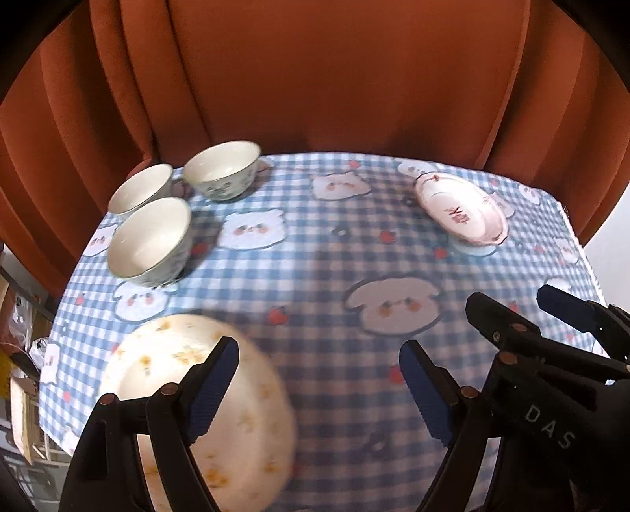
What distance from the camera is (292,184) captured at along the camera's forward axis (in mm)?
389

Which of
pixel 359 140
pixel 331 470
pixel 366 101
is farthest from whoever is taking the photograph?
pixel 359 140

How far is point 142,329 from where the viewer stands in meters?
0.19

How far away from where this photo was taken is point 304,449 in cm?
18.1

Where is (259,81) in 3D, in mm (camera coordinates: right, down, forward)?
(-98, -328, 306)

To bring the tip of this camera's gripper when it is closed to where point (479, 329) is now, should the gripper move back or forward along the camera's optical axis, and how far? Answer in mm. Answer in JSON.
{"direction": "back", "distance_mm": 28}

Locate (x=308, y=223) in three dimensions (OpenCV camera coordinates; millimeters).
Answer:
(-13, -73, 337)

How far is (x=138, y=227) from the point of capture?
258mm

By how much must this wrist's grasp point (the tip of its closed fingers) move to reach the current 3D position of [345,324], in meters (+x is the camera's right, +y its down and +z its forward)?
(0.029, 0.017, 0.123)

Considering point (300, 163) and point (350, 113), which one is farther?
point (300, 163)

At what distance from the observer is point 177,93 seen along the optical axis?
28.0 cm

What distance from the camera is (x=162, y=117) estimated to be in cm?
31.1

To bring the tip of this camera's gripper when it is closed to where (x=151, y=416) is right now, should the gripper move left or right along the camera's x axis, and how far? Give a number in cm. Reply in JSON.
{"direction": "left", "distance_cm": 5.3}

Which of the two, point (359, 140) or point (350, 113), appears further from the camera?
point (359, 140)

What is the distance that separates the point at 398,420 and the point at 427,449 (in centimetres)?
4.9

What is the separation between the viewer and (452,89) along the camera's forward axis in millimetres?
292

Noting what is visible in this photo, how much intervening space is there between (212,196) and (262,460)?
0.33m

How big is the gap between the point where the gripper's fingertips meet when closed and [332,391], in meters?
0.11

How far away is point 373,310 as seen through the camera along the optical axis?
0.26 meters

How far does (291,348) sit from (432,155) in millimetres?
471

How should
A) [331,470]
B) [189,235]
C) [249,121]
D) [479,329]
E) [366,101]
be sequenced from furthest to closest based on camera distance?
[249,121]
[366,101]
[189,235]
[331,470]
[479,329]

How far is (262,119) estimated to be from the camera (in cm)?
37.6

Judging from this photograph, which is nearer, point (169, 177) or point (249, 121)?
point (169, 177)

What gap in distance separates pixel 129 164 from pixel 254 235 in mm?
457

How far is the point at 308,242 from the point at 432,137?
1.154ft

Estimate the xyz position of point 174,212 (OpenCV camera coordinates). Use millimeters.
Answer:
(-183, -80, 264)

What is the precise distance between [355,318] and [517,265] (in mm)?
304
